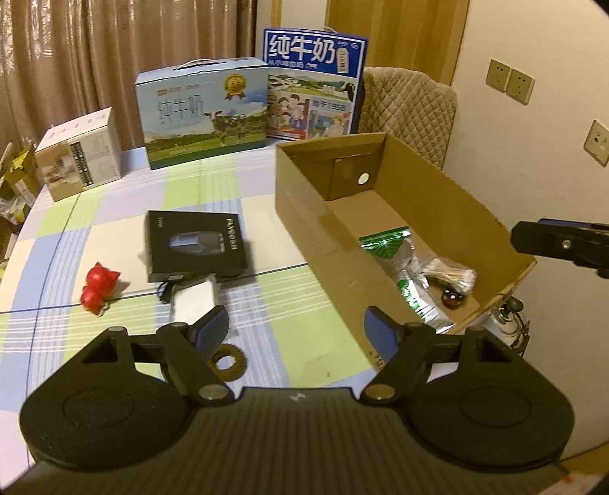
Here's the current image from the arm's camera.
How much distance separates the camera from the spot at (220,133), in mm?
565 mm, roughly.
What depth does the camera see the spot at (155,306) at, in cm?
It's 33.7 cm away.
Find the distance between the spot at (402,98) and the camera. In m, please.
Maybe 0.707 m.
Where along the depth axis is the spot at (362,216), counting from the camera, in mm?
Approximately 490 mm.
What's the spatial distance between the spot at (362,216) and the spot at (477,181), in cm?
About 60.1 cm.
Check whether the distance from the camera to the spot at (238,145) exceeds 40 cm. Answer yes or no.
Yes
